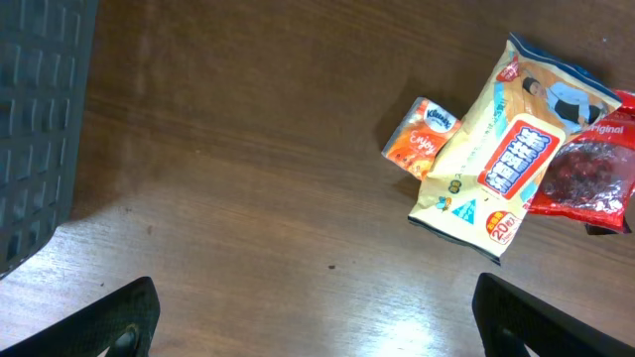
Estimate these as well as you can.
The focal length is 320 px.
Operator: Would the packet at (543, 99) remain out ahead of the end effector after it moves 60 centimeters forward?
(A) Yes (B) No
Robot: B
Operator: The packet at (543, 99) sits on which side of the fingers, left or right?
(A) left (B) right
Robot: B
